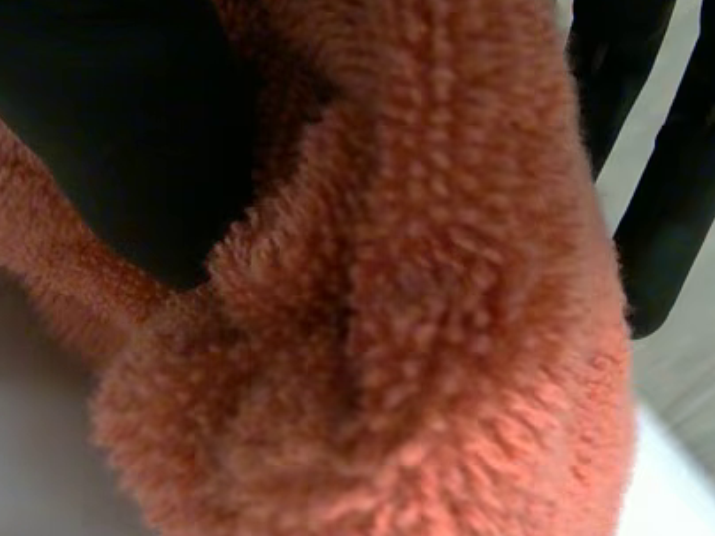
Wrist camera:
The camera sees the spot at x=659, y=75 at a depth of 658 mm.
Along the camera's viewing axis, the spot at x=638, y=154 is 654 mm out.
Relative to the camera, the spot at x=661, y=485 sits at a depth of 414 mm.
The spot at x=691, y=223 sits 118 mm from the camera.
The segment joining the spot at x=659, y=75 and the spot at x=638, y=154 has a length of 80 mm.
